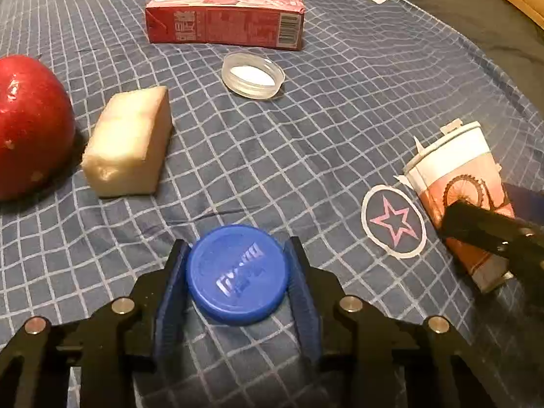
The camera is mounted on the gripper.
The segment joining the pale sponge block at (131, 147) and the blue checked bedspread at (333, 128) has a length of 4 inches.
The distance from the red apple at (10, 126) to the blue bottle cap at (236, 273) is 5 inches.
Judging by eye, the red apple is 4 inches from the camera.
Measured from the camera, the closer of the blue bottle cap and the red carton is the blue bottle cap.
